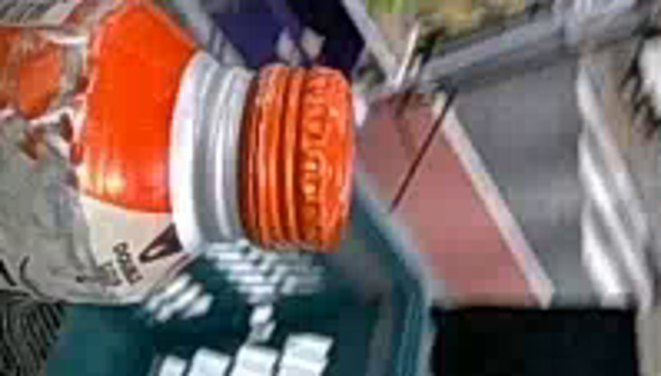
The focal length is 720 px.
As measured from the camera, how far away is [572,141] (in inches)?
160.78

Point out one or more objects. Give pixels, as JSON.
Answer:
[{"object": "orange bottle", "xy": [104, 111]}]

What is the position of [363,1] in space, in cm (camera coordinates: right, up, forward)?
(8.8, 49.5, 188.4)

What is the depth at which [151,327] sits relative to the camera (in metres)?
0.583

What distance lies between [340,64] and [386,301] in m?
1.577

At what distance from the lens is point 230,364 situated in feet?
1.705

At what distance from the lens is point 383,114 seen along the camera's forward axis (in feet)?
9.559

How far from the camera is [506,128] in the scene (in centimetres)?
414.7

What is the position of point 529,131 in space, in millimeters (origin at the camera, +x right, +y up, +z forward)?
(1143, 329, 4124)

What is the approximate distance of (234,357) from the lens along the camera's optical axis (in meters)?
0.523

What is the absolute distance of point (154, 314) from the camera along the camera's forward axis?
571 millimetres

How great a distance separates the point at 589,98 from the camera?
3926 millimetres

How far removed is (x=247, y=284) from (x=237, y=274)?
11mm
